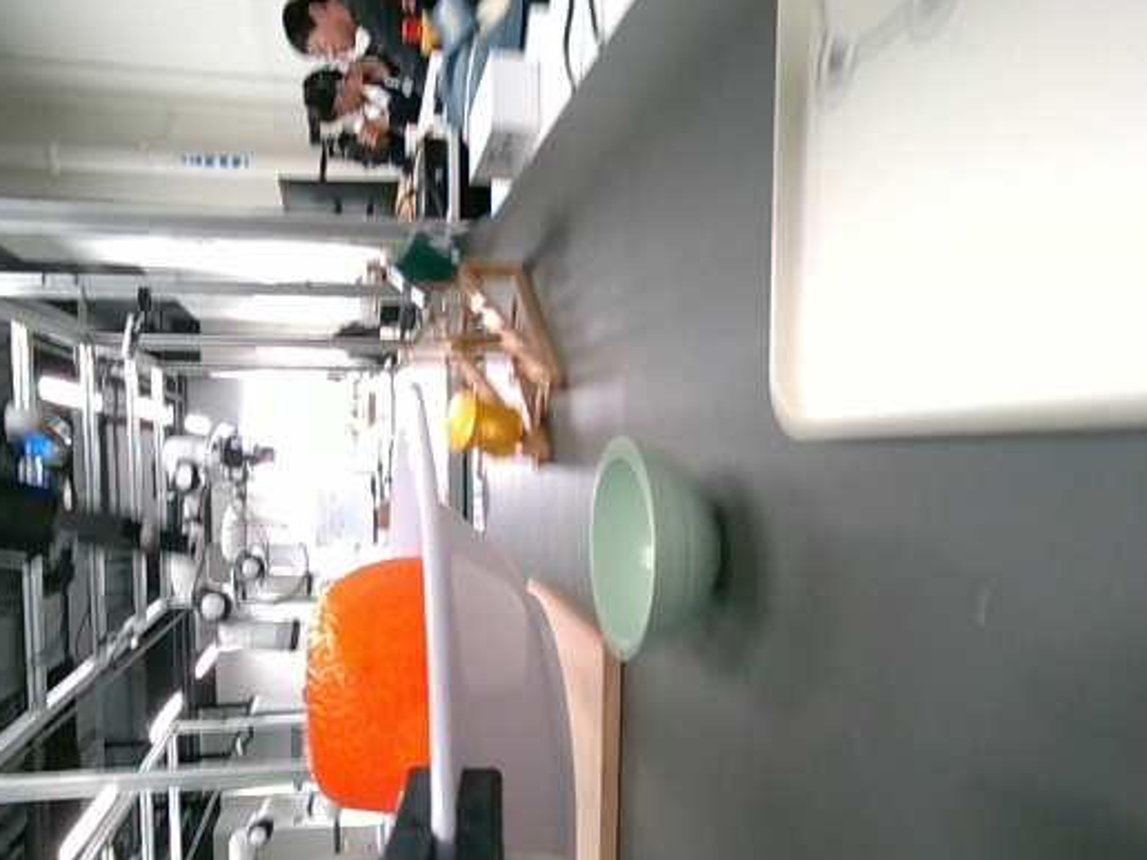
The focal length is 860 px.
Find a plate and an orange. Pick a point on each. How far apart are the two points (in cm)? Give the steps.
Plate: pixel (492, 658), depth ≈ 18.1 cm
Orange: pixel (363, 683), depth ≈ 19.9 cm
Offset in the image plane ≈ 3.1 cm
Depth offset = 19.9 - 18.1 = 1.8 cm
Distance = sqrt(offset in the image plane^2 + depth offset^2) = sqrt(3.1^2 + 1.8^2) = 3.6 cm
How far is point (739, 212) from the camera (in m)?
0.505
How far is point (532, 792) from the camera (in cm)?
17.4
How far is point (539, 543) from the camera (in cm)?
104.4
